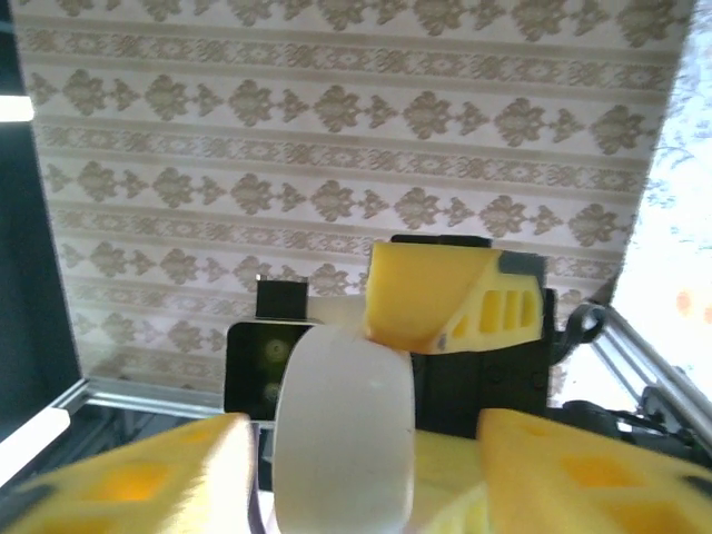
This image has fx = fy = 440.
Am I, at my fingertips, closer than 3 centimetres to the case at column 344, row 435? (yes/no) Yes.
